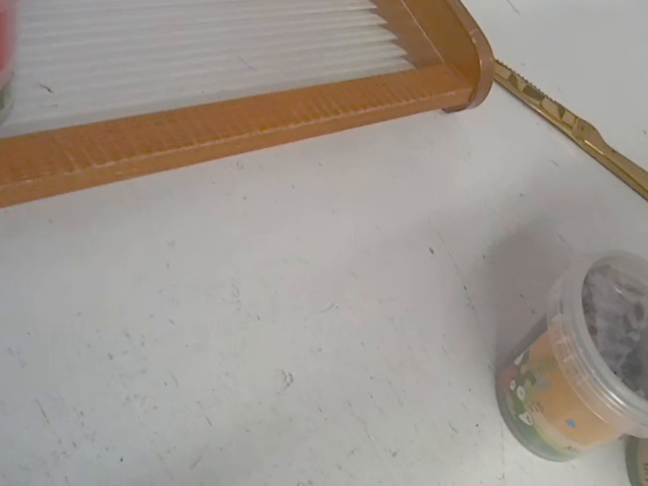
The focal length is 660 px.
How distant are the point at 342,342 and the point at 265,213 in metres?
0.062

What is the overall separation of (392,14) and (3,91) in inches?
8.11

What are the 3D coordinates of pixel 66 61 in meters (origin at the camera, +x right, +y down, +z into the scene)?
(-0.096, -0.064, 0.283)

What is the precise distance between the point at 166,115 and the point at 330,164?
0.079 metres

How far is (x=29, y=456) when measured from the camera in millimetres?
209

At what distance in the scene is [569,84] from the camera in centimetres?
42.6

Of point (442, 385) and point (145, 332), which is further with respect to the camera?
point (442, 385)

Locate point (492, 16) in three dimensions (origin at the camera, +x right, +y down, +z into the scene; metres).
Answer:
(0.116, -0.139, 0.435)

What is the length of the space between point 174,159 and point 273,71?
79 mm

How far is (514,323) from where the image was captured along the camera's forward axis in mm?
300

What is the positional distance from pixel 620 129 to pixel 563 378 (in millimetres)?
247

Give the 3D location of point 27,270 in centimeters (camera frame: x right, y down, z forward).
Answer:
(-9.6, 1.1, 23.9)

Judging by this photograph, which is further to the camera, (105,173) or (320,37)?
(320,37)

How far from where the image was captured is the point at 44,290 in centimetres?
23.7

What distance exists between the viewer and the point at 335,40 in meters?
0.347

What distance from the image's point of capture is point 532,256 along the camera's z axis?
0.329 m

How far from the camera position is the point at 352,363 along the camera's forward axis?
0.261m

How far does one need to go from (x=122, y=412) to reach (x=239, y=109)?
121 mm

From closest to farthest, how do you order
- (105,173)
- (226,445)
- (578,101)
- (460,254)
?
(226,445)
(105,173)
(460,254)
(578,101)

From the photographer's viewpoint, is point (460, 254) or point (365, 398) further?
point (460, 254)

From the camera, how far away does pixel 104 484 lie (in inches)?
8.27

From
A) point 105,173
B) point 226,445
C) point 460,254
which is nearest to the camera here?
point 226,445

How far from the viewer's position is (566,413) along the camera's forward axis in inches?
9.43
